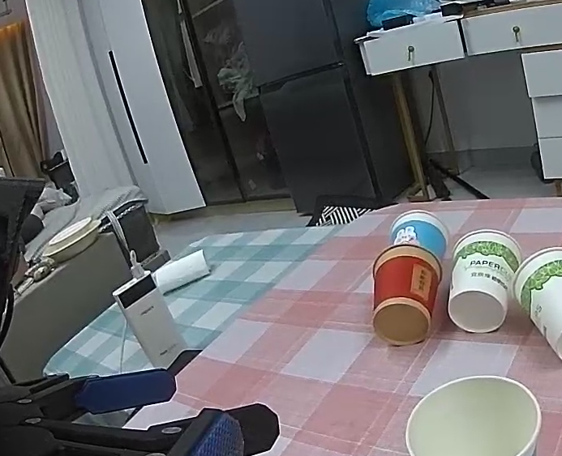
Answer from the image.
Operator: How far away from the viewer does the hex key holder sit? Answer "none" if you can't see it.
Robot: none
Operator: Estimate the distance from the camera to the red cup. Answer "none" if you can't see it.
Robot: Approximately 1.5 ft
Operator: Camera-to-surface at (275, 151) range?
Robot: Approximately 8.4 ft
